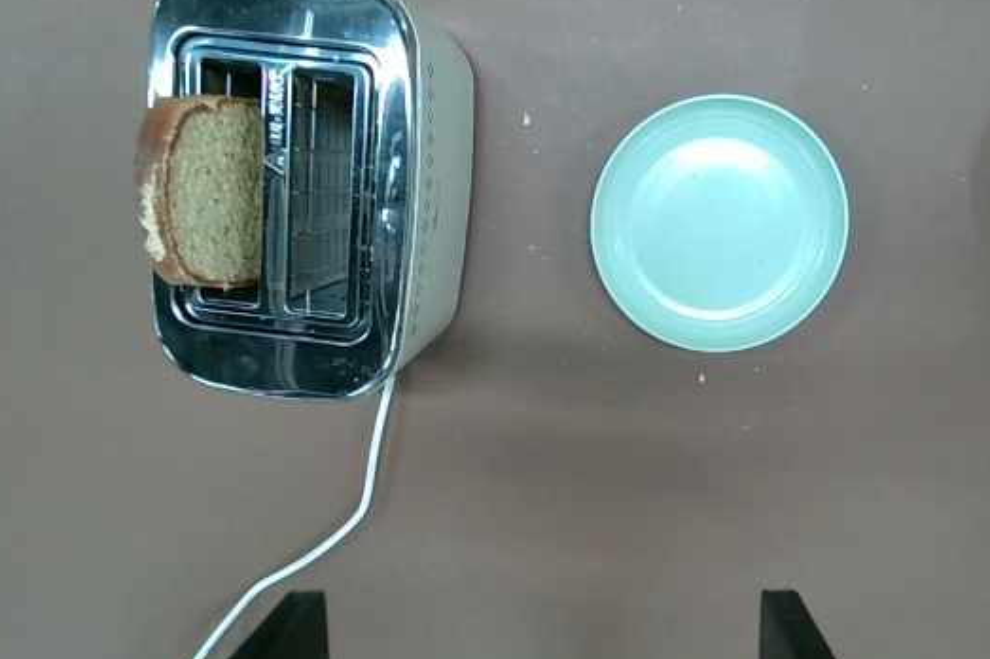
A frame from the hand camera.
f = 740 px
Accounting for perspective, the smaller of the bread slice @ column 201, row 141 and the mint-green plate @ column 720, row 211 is the bread slice.
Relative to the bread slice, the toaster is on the right in the image.
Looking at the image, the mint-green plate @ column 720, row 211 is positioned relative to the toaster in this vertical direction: down.
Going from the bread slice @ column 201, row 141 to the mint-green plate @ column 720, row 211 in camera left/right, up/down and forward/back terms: 0.308 m to the right, 0.007 m down and 0.195 m forward.
